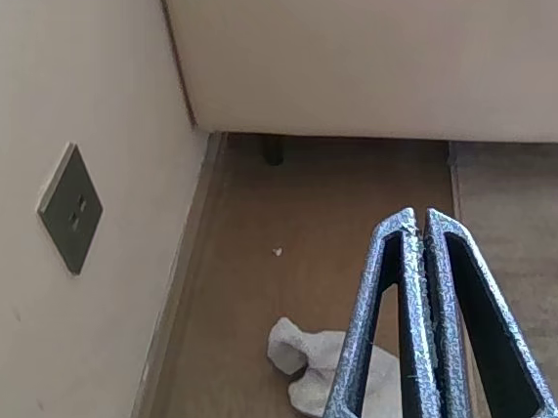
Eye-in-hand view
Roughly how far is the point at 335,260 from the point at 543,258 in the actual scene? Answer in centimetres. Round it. I'd say 32 centimetres.
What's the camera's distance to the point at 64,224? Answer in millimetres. The point at 64,224 sits about 569 millimetres away.
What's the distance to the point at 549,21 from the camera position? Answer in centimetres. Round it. Roughly 78 centimetres.
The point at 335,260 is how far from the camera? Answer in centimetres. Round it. The camera is 98 centimetres from the point at 335,260.
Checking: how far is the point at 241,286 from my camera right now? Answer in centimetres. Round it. The depth is 96 centimetres.
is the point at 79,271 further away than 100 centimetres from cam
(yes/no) no
